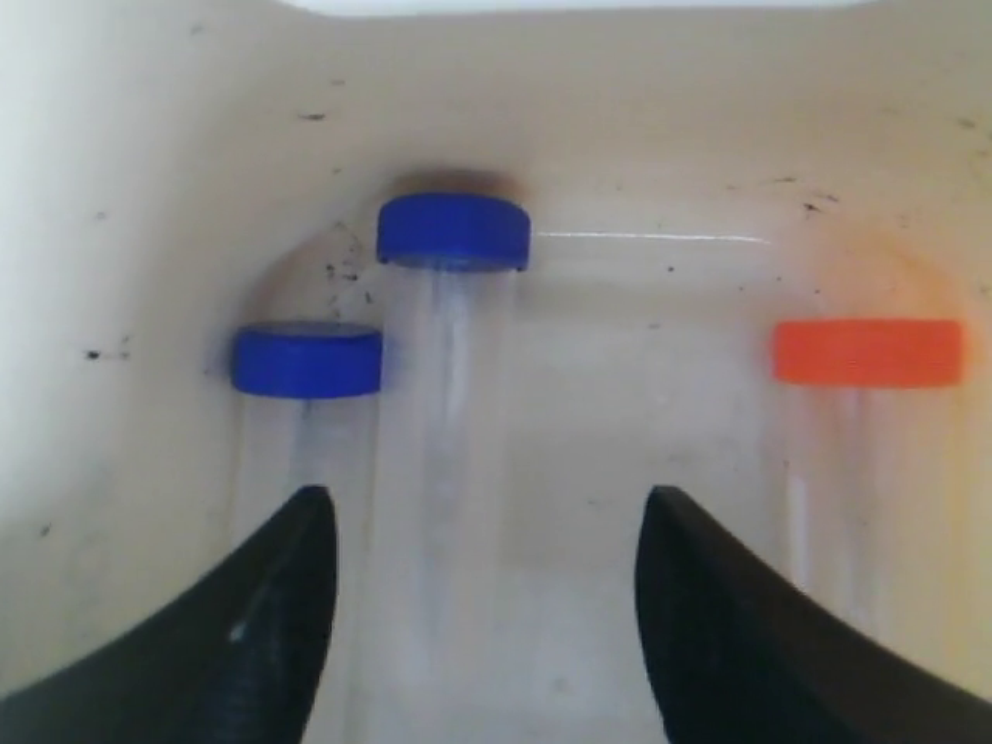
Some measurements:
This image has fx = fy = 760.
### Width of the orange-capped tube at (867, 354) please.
1.5 centimetres

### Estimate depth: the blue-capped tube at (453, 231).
15.6 centimetres

